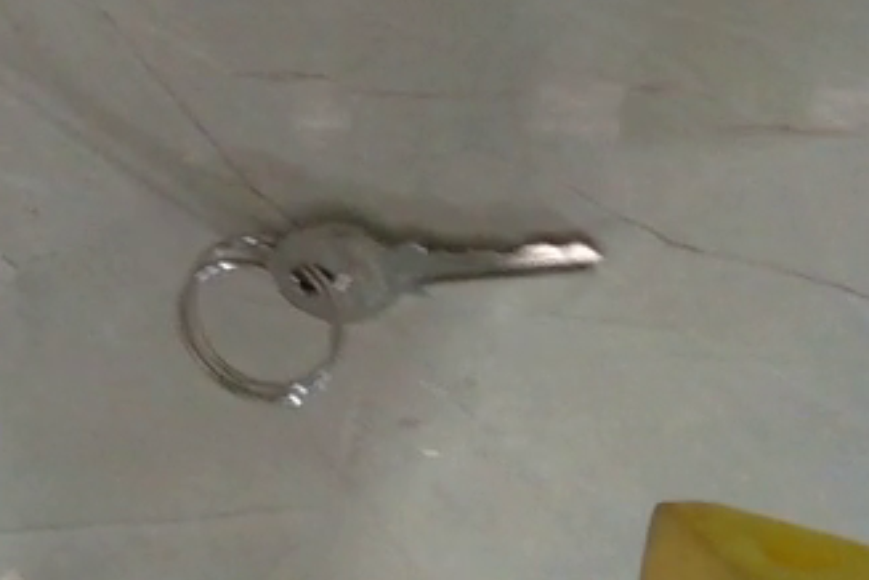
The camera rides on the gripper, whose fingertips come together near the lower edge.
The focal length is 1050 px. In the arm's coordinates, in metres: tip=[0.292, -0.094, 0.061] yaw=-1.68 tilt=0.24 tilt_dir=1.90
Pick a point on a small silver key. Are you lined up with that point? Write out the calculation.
Small silver key: at (439, 264)
Going straight down, the gripper lands at: (371, 256)
Offset right in the picture: about 0.009 m
Offset up in the picture: about 0.000 m
Picture right, in the arm's axes = (cos(yaw), sin(yaw)) = (cos(-1.68), sin(-1.68)) = (-0.109, -0.994)
Picture up, in the arm's axes = (-sin(yaw), cos(yaw)) = (0.994, -0.109)
Move = offset right * picture right + offset up * picture up = 0.009 * (-0.109, -0.994) + 0.000 * (0.994, -0.109) = (-0.001, -0.009) m
Goal = tip + move = (0.292, -0.094) + (-0.001, -0.009) = (0.291, -0.103) m
Distance to move = sqrt((-0.001)^2 + (-0.009)^2) = 0.009 m
Lined up (within 0.02 m)? 0.009 < 0.02, so yes
